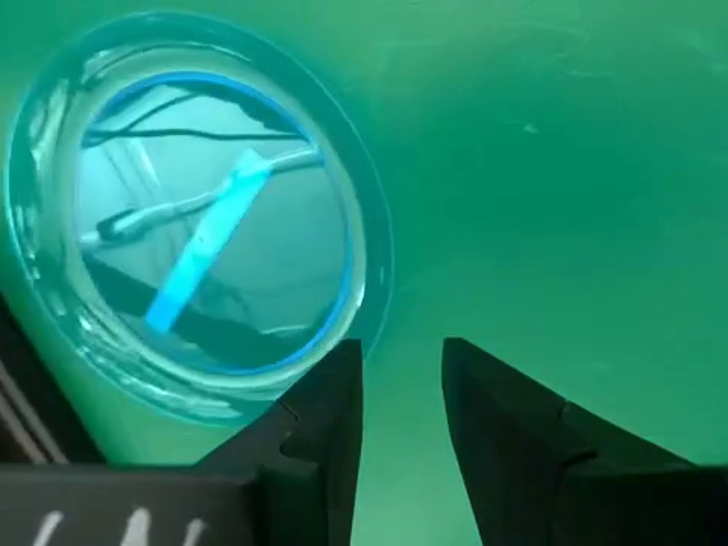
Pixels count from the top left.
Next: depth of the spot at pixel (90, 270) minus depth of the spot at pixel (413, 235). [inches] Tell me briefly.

Roughly 1.5 in farther from the camera.

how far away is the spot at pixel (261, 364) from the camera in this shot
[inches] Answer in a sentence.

The spot at pixel (261, 364) sits about 8.6 in away.

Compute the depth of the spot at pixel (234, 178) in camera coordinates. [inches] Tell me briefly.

7.4 in or so.

